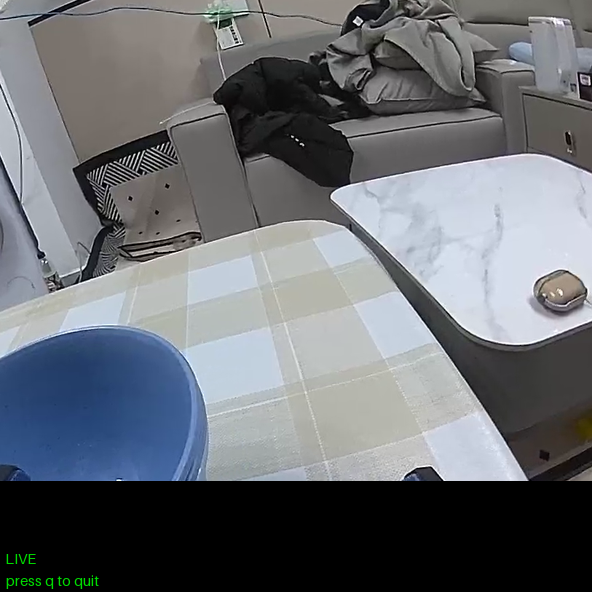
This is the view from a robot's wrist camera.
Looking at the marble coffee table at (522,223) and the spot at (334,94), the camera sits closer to the marble coffee table at (522,223).
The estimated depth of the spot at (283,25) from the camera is 7.0ft.
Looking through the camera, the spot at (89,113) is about 6.9ft away.
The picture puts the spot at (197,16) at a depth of 6.7ft.
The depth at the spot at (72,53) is 6.4ft.
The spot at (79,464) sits 0.7ft from the camera.
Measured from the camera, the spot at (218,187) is 5.1ft away.
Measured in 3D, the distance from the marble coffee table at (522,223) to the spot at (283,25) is 5.9ft.
